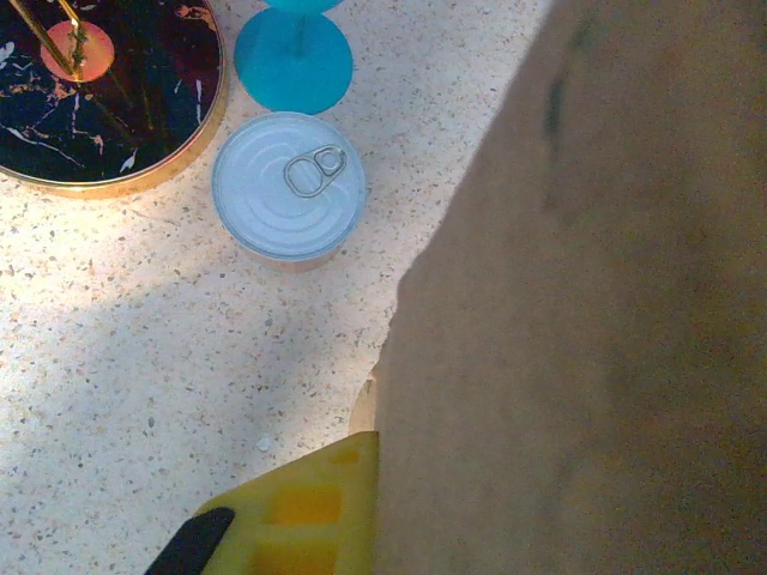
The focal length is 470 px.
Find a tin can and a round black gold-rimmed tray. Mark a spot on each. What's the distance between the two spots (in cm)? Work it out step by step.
Tin can: at (289, 174), depth ≈ 23.1 cm
Round black gold-rimmed tray: at (108, 137), depth ≈ 25.2 cm
Difference across the image ≈ 10.7 cm
Depth difference = 25.2 − 23.1 = 2.1 cm
Straight-line distance = √(difference across the image² + depth difference²) = √(10.7² + 2.1²) = 10.9 cm
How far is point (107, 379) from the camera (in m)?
0.260
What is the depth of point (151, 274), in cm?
27.0
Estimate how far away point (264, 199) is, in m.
0.228
